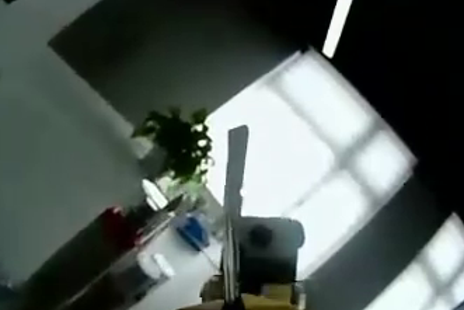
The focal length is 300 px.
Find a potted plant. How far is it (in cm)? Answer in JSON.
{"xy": [182, 142], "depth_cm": 132.4}
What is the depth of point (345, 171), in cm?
261.6
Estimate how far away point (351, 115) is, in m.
2.76
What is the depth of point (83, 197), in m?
0.50
